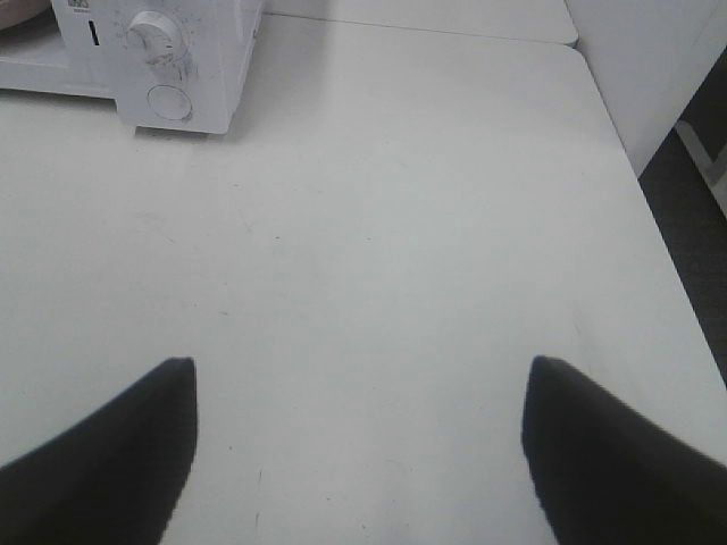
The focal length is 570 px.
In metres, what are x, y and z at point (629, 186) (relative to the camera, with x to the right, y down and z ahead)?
(0.255, -0.061, 0.548)

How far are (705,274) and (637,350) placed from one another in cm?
125.4

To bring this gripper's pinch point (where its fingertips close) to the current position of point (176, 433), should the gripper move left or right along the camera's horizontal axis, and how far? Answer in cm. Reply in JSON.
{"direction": "left", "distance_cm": 3.5}

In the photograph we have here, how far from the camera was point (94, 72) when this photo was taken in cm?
46.1

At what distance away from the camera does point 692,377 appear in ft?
1.366

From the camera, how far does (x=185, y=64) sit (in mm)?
453

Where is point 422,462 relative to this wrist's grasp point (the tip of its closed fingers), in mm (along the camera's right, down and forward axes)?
(36, 101, 235)

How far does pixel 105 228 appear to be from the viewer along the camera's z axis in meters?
0.448

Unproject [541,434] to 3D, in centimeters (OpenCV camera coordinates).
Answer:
(3.5, 3.6, 11.2)

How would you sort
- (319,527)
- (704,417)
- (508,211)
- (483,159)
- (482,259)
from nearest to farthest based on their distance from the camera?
(319,527)
(704,417)
(482,259)
(508,211)
(483,159)

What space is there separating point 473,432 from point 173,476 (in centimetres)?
29.7

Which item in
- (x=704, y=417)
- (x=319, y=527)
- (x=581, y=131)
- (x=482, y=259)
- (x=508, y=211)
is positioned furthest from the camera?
(x=581, y=131)

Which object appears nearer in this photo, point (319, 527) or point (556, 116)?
point (319, 527)

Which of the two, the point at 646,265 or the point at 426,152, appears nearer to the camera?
the point at 646,265

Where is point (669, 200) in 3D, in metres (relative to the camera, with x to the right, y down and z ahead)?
(0.882, -0.145, 1.652)

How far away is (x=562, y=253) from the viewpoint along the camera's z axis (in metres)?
0.481

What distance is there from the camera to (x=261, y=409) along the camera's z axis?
367 mm

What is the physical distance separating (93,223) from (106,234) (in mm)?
17

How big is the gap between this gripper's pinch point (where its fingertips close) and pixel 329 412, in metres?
0.261

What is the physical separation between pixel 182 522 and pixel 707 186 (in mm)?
1814

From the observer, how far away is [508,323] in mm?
429

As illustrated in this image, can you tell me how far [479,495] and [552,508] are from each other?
0.260 meters

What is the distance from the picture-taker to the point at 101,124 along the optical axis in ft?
1.719

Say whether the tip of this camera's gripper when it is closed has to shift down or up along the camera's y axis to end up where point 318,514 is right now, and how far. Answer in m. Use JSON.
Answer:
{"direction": "down", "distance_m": 0.122}

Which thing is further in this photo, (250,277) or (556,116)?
(556,116)

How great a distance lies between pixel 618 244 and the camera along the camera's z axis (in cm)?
49.6
